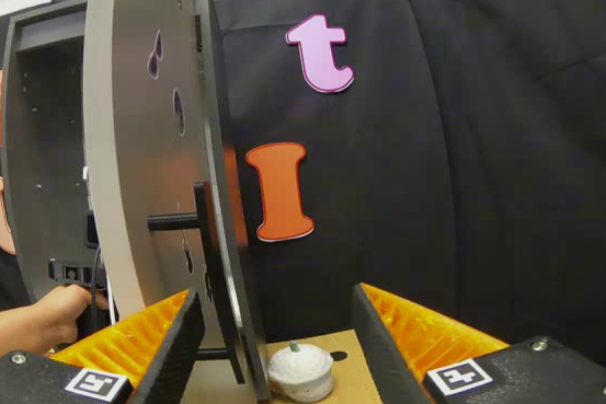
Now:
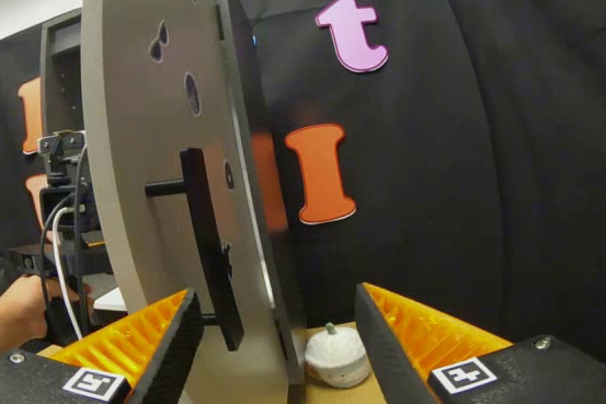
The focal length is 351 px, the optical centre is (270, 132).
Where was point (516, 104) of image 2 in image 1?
[476, 131]
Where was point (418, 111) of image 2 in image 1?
[379, 133]
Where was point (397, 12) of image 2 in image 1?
[366, 34]
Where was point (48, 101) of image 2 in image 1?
[9, 100]
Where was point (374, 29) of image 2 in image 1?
[342, 49]
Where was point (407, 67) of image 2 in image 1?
[371, 89]
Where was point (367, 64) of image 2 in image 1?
[333, 84]
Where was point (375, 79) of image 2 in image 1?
[339, 100]
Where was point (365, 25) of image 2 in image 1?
[334, 45]
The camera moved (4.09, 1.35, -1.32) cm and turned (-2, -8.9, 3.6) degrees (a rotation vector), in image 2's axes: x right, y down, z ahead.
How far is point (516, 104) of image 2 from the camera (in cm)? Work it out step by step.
In image 1: (476, 131)
Lens distortion: too large to triangulate
Depth by eye ≈ 78.0 cm
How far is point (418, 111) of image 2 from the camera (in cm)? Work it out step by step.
In image 1: (379, 133)
Lens distortion: too large to triangulate
Depth by eye ≈ 87.9 cm
